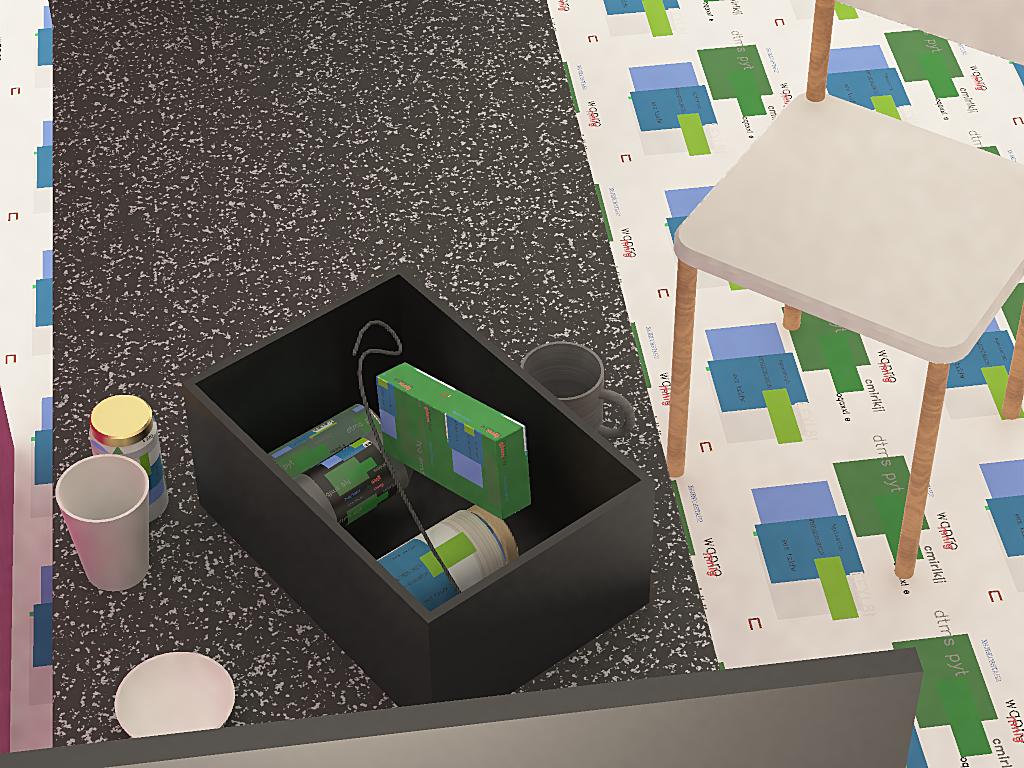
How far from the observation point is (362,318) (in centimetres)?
230.9

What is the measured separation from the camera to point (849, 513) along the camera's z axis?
3.457 m

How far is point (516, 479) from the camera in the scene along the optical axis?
2.117 m

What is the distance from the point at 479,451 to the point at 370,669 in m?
0.231

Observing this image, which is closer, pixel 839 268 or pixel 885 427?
pixel 839 268

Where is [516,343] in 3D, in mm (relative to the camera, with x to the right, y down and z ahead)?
(5, -43, 2482)

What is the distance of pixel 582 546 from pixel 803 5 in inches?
97.93

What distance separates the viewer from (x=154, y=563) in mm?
2265

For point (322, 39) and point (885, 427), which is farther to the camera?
point (885, 427)

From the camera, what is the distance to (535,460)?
2.257 meters

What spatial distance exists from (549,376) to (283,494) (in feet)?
1.225

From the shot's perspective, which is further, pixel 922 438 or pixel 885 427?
pixel 885 427

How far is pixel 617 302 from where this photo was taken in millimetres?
2526

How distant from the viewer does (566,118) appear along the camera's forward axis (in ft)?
9.040

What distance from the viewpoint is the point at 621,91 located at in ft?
13.740

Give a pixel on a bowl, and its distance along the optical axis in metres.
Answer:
(174, 695), 2.145 metres

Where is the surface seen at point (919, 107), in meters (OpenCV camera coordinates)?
(0.725, -0.492, 4.148)

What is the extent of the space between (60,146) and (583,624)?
958 mm
